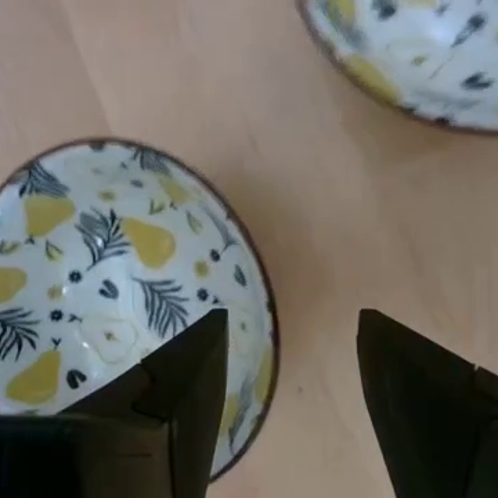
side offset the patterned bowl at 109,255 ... left: 7.3 cm
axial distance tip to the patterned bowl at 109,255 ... 8.4 cm
